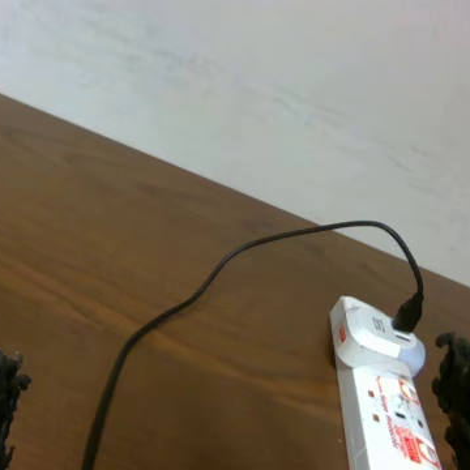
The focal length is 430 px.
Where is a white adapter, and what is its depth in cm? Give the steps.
Position in the image: (379, 353)
Edges: (340, 389), (411, 379)
Apparent size = sqrt((411 - 340)^2 + (389 - 379)^2) = 72 px
Actual size ≈ 5.7 cm
Distance from the camera = focal length * actual size / apparent size = 430 * 5.7 / 72 = 34.0 cm
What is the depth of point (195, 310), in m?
0.370
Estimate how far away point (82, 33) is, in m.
0.551
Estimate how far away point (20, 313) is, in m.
0.304
